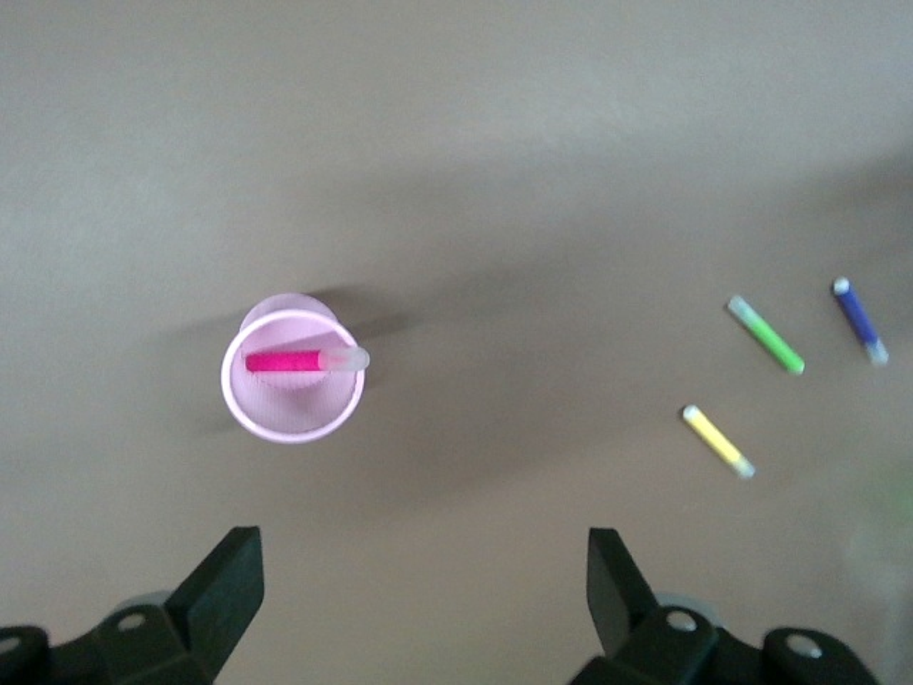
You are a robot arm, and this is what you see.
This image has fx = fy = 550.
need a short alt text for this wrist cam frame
Gripper above a cup and scattered markers
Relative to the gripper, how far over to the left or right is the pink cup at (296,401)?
left: 11.8 cm
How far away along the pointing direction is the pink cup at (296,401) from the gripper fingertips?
roughly 26.5 cm
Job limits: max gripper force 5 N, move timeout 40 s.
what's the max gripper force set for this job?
The max gripper force is 5 N.
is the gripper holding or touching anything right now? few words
No, nothing
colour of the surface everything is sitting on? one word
Grey
